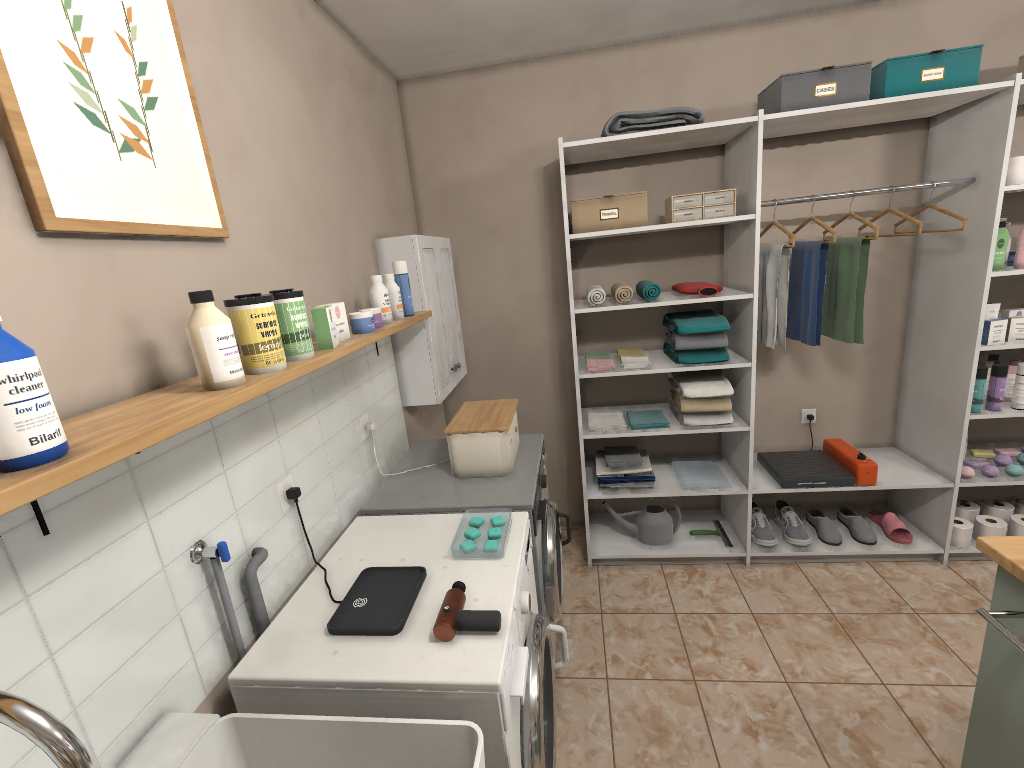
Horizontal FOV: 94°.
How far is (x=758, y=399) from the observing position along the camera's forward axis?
253.2 centimetres

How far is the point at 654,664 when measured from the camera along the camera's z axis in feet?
6.10

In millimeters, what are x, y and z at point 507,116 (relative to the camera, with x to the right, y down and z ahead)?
(-22, -1303, 2311)

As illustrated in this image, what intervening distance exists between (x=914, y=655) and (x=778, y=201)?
1843 millimetres

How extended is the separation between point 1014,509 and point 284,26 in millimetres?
3710

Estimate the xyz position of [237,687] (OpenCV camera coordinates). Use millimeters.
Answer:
(-545, 602, 941)

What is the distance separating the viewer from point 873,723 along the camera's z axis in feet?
5.10

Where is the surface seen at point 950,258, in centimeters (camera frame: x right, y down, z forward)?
(189.6, -54.3, 205.2)

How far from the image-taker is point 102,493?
0.78 metres

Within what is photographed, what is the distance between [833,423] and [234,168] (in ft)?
9.32

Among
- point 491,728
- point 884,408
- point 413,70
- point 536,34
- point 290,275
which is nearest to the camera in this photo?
point 491,728

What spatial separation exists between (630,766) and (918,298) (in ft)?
7.78

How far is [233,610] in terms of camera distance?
1.00m

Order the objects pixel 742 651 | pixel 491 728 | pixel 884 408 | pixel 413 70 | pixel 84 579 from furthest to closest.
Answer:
pixel 884 408 > pixel 413 70 > pixel 742 651 > pixel 491 728 > pixel 84 579

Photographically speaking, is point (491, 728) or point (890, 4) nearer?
point (491, 728)

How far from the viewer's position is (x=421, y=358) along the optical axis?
2.05 metres

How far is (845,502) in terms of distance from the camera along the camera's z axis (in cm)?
262.6

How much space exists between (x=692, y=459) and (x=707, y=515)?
34.9 cm

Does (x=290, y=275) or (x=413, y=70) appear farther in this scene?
(x=413, y=70)

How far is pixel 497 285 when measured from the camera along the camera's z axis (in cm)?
253.4

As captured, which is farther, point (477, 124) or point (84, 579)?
point (477, 124)

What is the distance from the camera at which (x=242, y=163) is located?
1.18 m

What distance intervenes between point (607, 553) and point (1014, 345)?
1935mm
